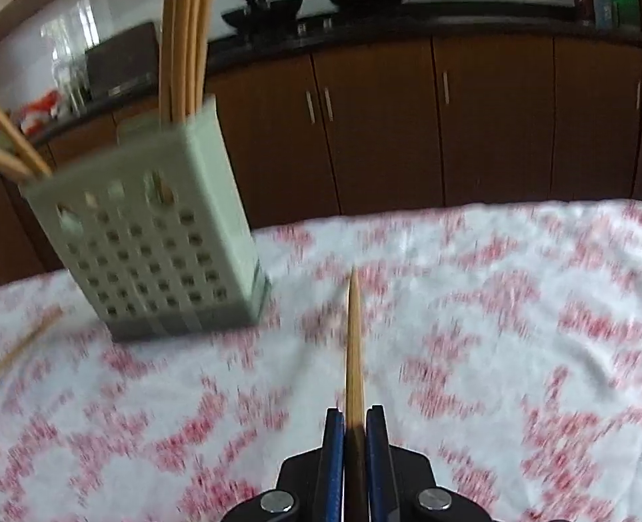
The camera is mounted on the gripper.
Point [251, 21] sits 130 centimeters from the camera.
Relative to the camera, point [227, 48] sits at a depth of 166 centimeters.
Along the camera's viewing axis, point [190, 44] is 17 centimeters out.
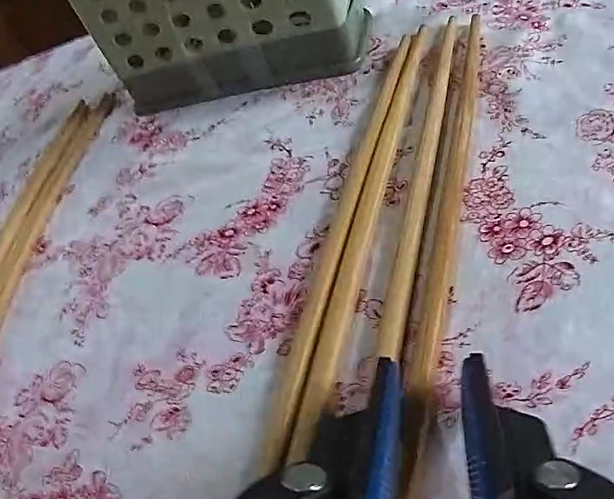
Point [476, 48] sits 21 centimeters from the camera.
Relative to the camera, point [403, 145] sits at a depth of 19 centimeters.
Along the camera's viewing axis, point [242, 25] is 22 centimeters out.
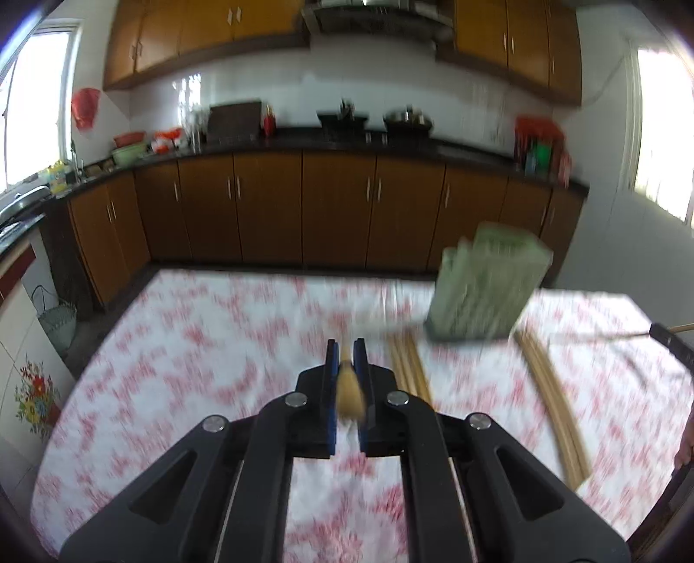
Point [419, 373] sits 28 centimeters from the camera.
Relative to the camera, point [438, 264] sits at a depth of 159 centimeters.
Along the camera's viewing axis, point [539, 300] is 43 centimeters out.
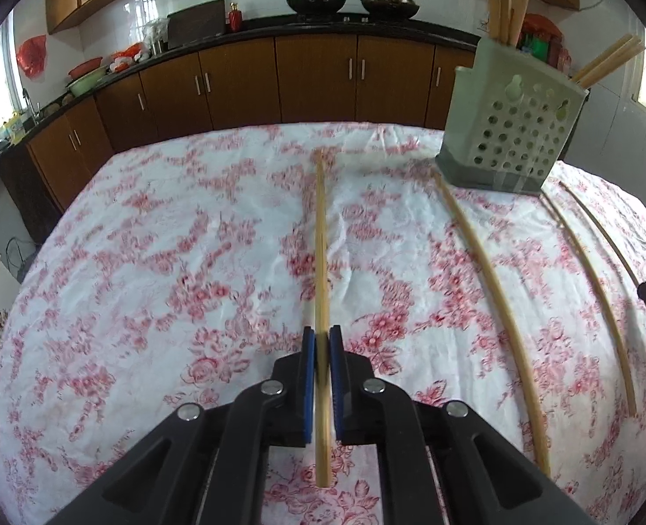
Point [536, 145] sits 18 centimeters from the camera.
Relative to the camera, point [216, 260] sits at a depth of 17 centimeters.
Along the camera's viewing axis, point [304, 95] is 114 centimeters out.
